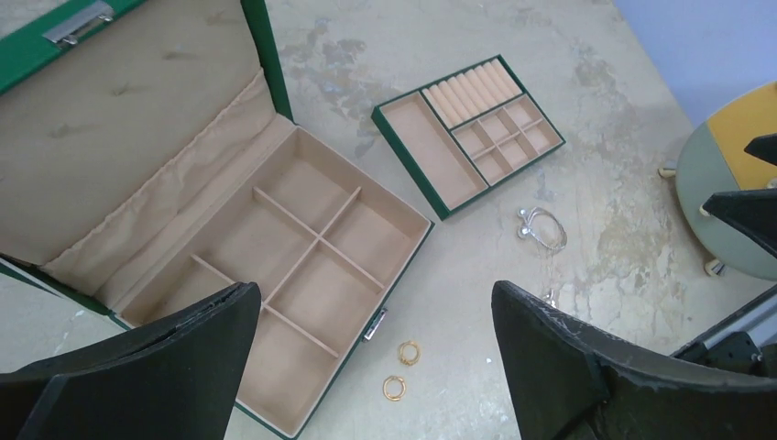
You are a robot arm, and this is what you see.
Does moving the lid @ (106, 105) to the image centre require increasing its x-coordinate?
yes
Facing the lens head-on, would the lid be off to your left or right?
right
